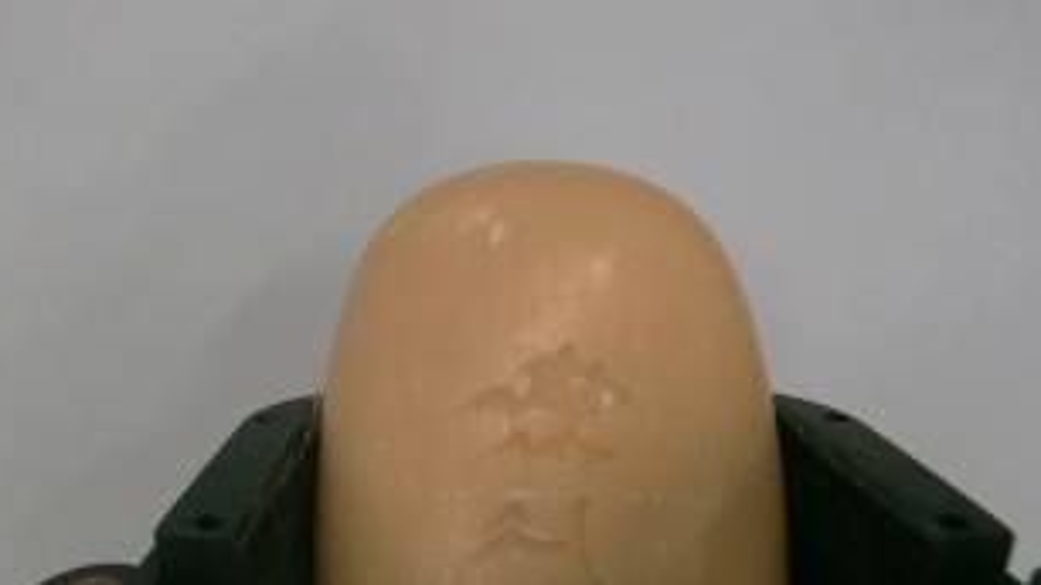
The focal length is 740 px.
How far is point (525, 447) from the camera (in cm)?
7.3
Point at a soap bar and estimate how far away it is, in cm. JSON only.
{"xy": [556, 566], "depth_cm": 7.1}
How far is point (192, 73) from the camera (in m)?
0.17
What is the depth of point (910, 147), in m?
0.17
